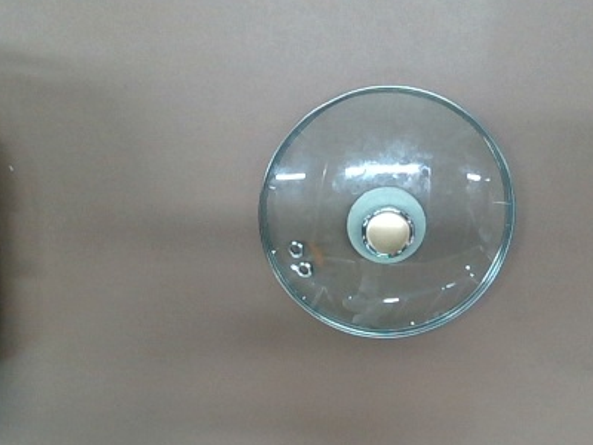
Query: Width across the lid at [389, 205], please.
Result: About 0.238 meters.
